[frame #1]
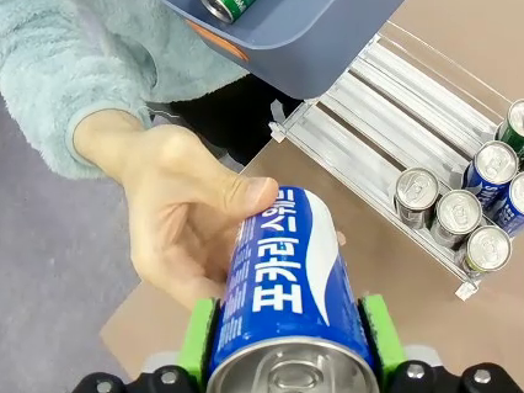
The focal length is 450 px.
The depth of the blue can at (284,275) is 13.8 centimeters.
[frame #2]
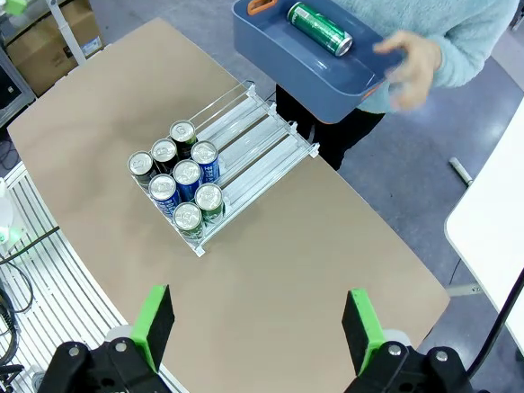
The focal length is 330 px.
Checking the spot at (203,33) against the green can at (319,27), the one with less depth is the green can at (319,27).
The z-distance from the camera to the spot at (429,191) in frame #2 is 181.6 centimeters.
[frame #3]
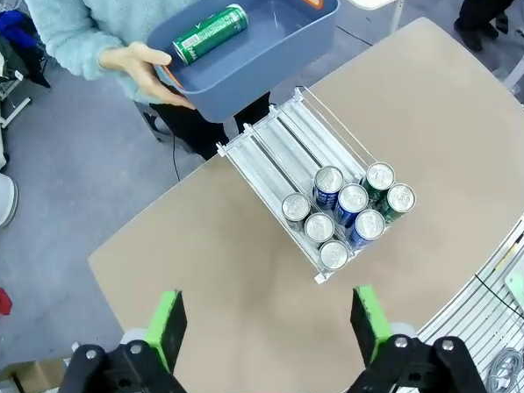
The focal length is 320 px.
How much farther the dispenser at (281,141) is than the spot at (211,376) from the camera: 11.4 centimeters.
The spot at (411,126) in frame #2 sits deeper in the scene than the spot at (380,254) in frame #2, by 121.3 centimeters.
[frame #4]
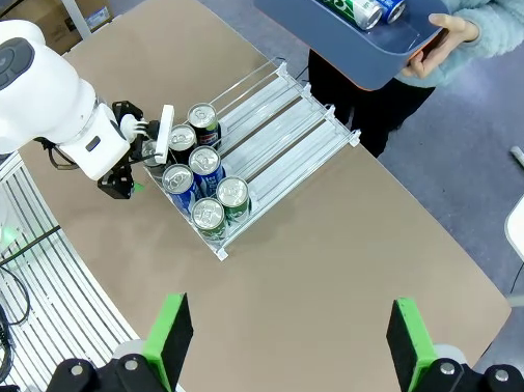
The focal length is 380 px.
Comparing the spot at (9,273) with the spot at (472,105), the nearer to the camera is the spot at (9,273).
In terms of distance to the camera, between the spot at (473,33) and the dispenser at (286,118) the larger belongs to the dispenser at (286,118).
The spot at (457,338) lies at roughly 64.8 centimeters from the camera.
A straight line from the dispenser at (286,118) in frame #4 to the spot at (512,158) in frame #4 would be 168.2 centimeters long.
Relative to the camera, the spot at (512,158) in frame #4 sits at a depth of 176.9 centimeters.
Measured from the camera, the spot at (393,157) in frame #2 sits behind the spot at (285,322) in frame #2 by 119.5 centimeters.
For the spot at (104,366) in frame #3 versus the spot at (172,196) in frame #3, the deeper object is the spot at (172,196) in frame #3.
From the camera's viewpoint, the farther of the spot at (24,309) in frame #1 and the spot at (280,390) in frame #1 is the spot at (24,309) in frame #1.
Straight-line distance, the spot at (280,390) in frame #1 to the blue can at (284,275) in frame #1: 3.7 centimeters.
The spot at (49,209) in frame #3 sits 174.9 centimeters from the camera.
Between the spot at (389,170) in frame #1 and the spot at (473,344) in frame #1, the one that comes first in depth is the spot at (473,344) in frame #1.
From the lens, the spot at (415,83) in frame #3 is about 71.3 centimeters away.
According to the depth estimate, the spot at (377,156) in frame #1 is 63.0 centimeters from the camera.
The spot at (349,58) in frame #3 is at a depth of 180.3 centimeters.
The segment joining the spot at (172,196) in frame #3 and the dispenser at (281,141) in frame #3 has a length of 28.2 centimeters.
